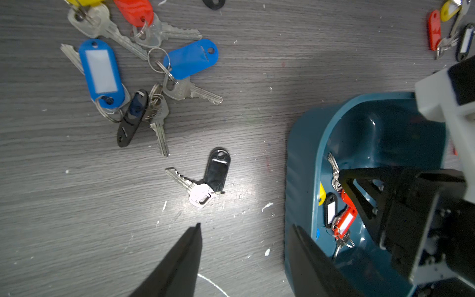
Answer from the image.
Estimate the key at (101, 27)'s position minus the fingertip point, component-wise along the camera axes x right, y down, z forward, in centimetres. [-10.5, -13.2, 2.9]
